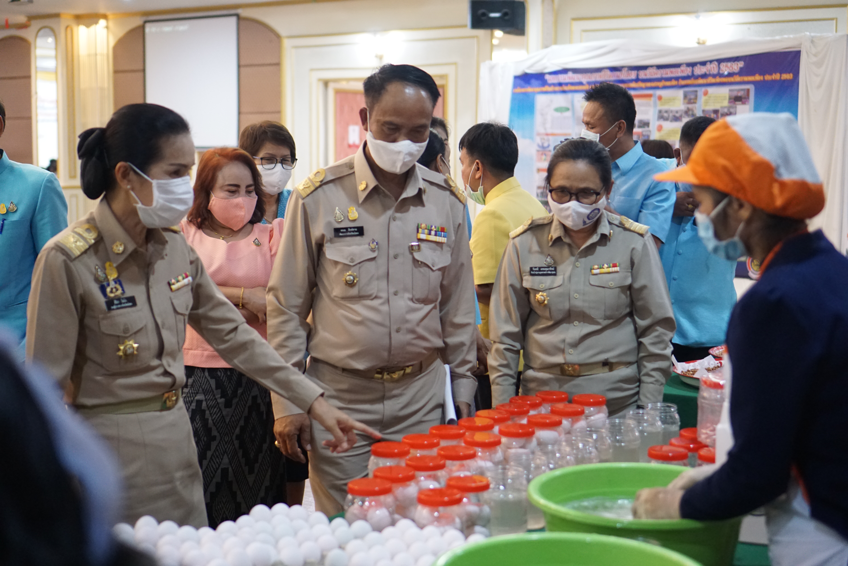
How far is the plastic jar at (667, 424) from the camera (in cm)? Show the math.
Edge pixels: (650, 403), (668, 443)
Real size ≈ 11.8 cm
Size in the image = sqrt((668 - 650)^2 + (443 - 403)^2) = 44 px
Focal length ≈ 1220 px
Depth = focal length * real size / size in the image = 1220 * 11.8 / 44 = 327.2 cm
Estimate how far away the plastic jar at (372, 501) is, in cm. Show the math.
Edge pixels: (375, 477), (375, 530)
Real size ≈ 10.6 cm
Size in the image = 530 - 477 = 53 px
Depth = focal length * real size / size in the image = 1220 * 10.6 / 53 = 244.0 cm
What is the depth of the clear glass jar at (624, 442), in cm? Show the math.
Edge pixels: (622, 418), (627, 461)
Real size ≈ 11.1 cm
Size in the image = sqrt((627 - 622)^2 + (461 - 418)^2) = 43 px
Depth = focal length * real size / size in the image = 1220 * 11.1 / 43 = 314.9 cm
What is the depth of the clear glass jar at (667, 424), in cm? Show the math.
Edge pixels: (649, 403), (667, 444)
Real size ≈ 11.9 cm
Size in the image = sqrt((667 - 649)^2 + (444 - 403)^2) = 45 px
Depth = focal length * real size / size in the image = 1220 * 11.9 / 45 = 322.6 cm
